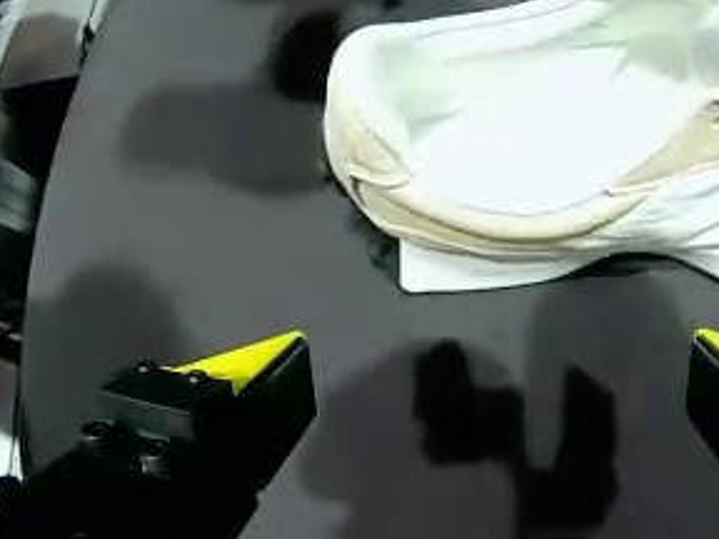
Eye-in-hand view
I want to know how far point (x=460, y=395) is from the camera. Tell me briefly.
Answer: Around 23.0 centimetres.
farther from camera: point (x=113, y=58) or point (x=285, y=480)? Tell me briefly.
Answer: Point (x=113, y=58) is the farther one.
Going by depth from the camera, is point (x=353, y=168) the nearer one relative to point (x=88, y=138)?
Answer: yes
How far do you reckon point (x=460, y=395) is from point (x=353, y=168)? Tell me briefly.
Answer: I get 12.0 centimetres.
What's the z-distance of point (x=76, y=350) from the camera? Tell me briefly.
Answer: Point (x=76, y=350) sits about 29.2 centimetres away.
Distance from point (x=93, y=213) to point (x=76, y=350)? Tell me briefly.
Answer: Around 8.5 centimetres, point to point.
